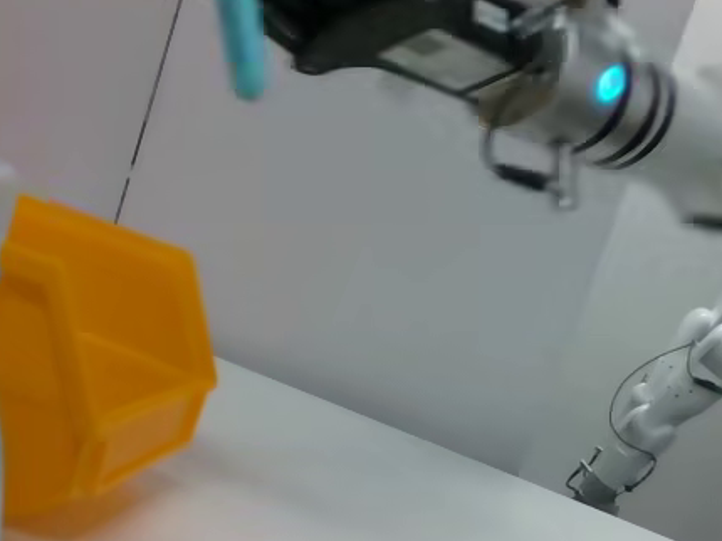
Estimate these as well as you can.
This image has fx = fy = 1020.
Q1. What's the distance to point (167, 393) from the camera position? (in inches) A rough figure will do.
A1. 19

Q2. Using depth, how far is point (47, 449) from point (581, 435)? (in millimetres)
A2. 2150

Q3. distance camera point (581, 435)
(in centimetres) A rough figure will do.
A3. 244

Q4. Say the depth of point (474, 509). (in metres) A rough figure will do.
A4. 0.67

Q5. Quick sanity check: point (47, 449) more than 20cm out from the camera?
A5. Yes

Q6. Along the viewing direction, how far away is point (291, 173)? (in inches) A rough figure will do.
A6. 34

